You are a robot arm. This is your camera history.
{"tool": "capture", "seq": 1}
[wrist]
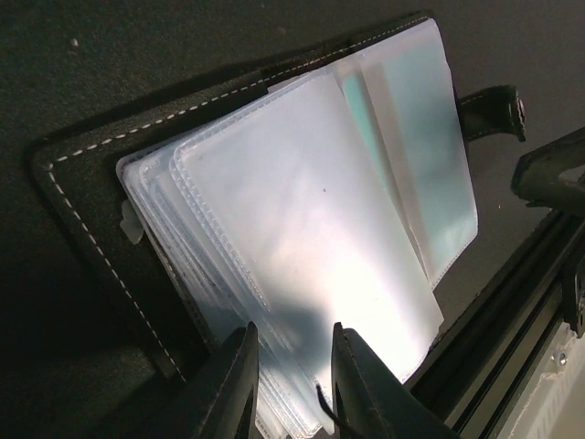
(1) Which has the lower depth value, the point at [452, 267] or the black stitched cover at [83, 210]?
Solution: The black stitched cover at [83, 210].
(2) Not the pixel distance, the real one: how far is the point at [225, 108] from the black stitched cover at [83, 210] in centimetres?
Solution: ~4.3 centimetres.
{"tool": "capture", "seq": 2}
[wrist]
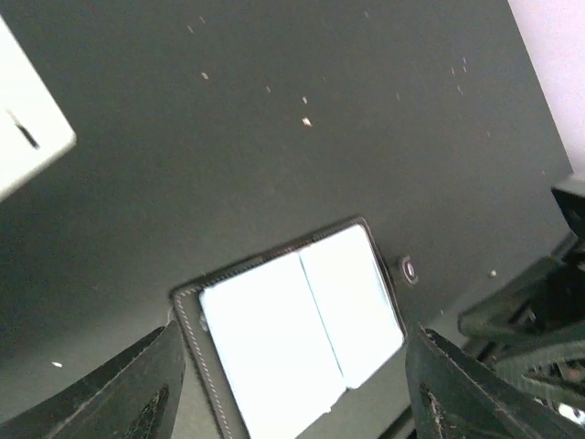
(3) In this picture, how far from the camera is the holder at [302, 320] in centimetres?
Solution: ~21.6 centimetres.
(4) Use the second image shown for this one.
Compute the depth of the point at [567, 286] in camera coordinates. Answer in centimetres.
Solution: ~23.2 centimetres.
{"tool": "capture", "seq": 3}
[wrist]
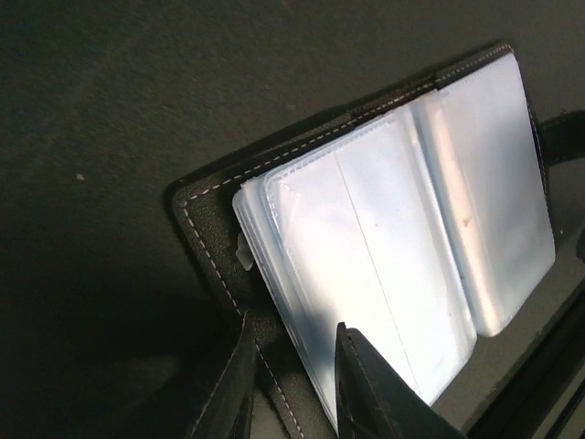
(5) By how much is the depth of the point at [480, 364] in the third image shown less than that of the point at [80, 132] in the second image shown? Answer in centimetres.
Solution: 2.9 centimetres.
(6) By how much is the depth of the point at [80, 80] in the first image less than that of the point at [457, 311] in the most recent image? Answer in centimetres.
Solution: 5.0 centimetres.
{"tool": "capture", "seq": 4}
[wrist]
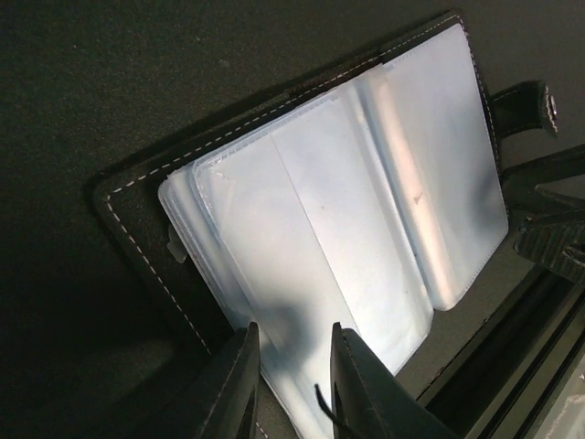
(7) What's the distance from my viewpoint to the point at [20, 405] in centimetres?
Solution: ~7.5 centimetres.
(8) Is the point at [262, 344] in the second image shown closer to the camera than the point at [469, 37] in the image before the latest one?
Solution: No.
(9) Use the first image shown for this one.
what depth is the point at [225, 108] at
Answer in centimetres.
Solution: ~9.6 centimetres.
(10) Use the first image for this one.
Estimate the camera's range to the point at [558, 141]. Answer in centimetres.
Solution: ~12.3 centimetres.
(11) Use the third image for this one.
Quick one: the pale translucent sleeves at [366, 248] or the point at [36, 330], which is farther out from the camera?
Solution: The pale translucent sleeves at [366, 248].
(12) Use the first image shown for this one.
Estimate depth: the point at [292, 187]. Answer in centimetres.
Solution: ~9.2 centimetres.
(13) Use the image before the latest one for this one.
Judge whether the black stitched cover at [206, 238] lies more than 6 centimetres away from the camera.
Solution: Yes.
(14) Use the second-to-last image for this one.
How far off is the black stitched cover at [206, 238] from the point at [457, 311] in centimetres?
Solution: ~9.1 centimetres.
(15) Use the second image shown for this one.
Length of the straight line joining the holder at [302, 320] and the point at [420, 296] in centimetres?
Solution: ~12.7 centimetres.
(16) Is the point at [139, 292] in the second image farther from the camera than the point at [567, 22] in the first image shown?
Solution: No.
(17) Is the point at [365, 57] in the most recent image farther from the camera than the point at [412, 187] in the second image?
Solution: No.
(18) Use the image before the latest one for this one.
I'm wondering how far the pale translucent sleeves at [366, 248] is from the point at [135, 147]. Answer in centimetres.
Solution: ~6.4 centimetres.
